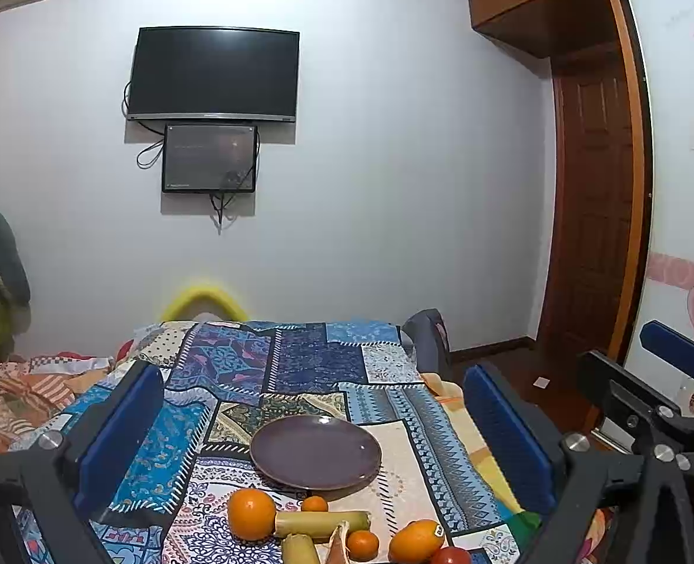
Where along the depth axis is the spot at pixel (537, 331), counting from the camera? about 2243 millimetres
I need to know which of the spot at pixel (347, 535) and the spot at pixel (359, 351) is farther from the camera. the spot at pixel (359, 351)
How far is the spot at pixel (50, 120) from where the picture was taken? about 1055 millimetres
If I'm looking through this camera, how far away is the spot at pixel (141, 237)? about 1341 millimetres
What's the difference between how far the spot at pixel (73, 84) is and how far the spot at pixel (266, 526) is from the camera? about 729 millimetres
